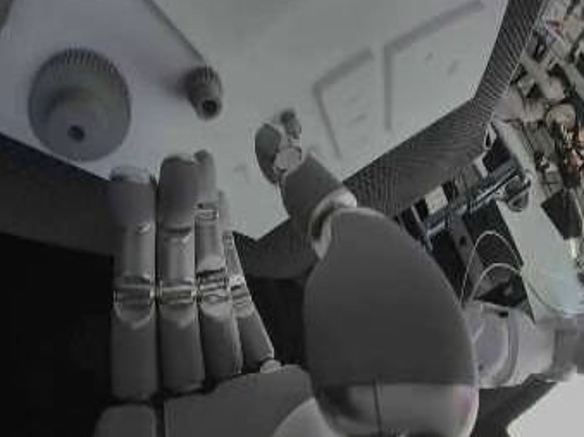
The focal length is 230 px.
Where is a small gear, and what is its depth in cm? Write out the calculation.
Position in the image: (202, 86)
Edges: (189, 101), (221, 83)
Apparent size = sqrt((221 - 189)^2 + (101 - 83)^2) = 37 px
Real size: about 2.0 cm
Depth = focal length * real size / apparent size = 230 * 2.0 / 37 = 12.4 cm
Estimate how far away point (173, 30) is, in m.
0.09
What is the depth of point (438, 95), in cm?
21.9
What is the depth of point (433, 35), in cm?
14.2
